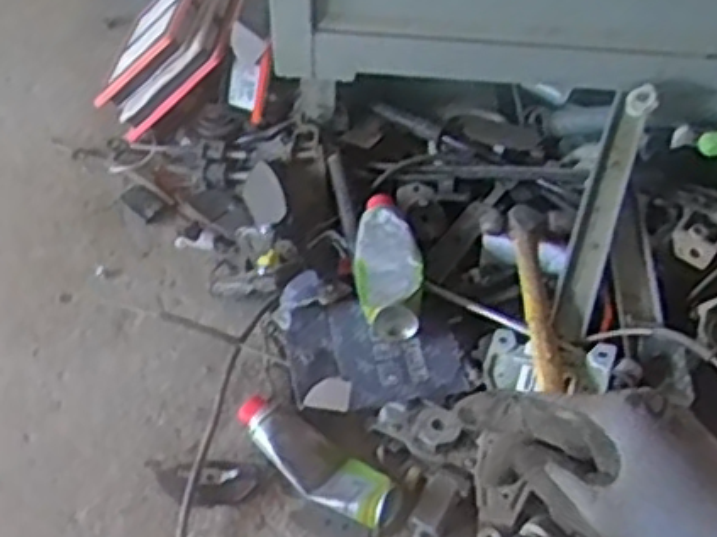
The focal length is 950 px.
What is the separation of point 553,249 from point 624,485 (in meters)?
0.72

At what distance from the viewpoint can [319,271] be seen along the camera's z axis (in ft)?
3.78

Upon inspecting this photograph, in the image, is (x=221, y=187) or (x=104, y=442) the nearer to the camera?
(x=104, y=442)

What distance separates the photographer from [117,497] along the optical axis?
1.01 metres

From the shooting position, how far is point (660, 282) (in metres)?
1.07

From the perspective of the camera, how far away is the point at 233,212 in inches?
48.76

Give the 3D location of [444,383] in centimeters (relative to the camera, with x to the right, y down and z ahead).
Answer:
(9.2, 12.5, 101.9)

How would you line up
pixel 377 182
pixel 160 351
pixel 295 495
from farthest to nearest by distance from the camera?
pixel 377 182 > pixel 160 351 > pixel 295 495

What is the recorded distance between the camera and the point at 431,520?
0.99 meters

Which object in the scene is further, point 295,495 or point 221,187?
point 221,187

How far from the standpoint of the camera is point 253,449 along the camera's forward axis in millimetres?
1054

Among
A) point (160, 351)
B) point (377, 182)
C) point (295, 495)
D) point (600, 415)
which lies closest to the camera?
point (600, 415)

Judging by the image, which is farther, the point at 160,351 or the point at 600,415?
the point at 160,351

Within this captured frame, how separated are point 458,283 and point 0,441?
0.55 meters

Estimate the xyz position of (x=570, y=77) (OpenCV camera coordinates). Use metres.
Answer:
(0.271, -0.243, 1.259)

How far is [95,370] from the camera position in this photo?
43.86 inches

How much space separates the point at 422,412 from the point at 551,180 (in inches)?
13.76

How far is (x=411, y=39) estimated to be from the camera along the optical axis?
1.21m

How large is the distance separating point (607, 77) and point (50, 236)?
0.75 meters

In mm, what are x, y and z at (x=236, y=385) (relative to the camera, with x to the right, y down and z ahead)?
(-144, 139, 1108)

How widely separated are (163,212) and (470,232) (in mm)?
409

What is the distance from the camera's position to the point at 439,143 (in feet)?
4.09

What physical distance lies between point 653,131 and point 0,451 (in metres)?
0.87
